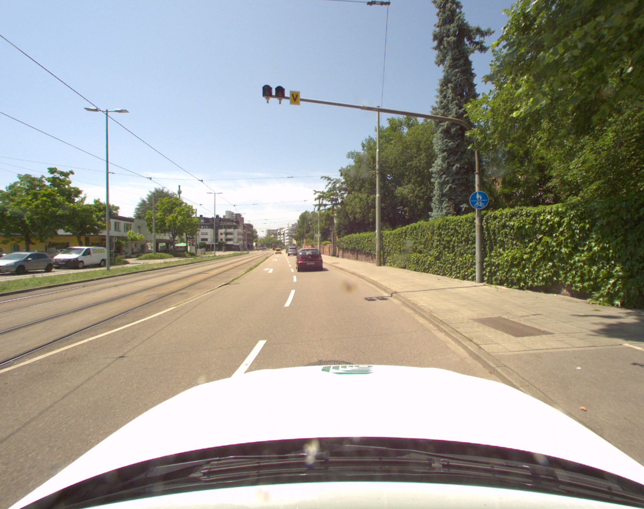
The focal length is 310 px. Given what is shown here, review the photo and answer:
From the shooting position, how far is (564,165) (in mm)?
15831

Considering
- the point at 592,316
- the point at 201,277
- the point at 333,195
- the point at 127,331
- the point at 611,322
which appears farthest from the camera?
the point at 333,195

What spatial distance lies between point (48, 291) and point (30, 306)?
3.69 meters

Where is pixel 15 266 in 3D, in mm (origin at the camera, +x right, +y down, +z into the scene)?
(-20187, 733, 22374)

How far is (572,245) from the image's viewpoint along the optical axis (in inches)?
279

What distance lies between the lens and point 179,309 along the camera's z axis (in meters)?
8.61

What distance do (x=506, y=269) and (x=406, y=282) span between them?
354 centimetres

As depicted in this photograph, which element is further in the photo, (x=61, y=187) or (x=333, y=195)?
(x=333, y=195)

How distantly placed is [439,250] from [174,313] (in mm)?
10211

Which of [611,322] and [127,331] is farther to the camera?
[127,331]

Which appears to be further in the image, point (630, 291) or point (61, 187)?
point (61, 187)

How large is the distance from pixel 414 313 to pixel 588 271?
4031 millimetres

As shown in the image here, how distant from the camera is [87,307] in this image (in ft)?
30.1

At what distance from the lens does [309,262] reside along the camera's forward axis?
62.2ft

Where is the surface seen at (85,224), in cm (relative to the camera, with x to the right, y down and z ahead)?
(-2389, -310, 3369)

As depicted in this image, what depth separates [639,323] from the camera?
4.83 m

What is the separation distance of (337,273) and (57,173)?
101ft

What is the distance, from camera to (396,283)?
11.4 metres

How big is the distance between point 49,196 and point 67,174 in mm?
2894

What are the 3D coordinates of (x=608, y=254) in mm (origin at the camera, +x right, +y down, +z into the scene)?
(5957, 1, 6116)

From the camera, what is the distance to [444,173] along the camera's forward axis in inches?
611

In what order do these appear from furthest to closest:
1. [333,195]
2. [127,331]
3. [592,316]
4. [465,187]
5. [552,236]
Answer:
[333,195] > [465,187] > [552,236] > [127,331] > [592,316]

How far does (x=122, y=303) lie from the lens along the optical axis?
9.89m
